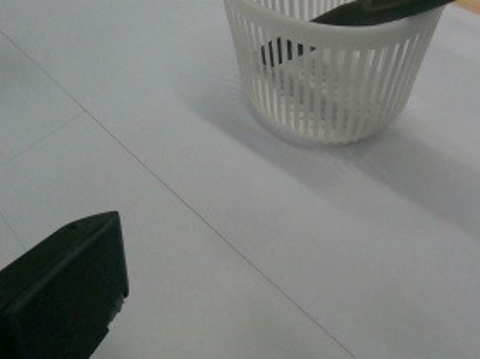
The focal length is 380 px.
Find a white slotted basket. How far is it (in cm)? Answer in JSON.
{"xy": [327, 74], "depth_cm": 20.7}
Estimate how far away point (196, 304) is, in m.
0.210
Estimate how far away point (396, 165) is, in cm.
25.0
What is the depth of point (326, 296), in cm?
20.7
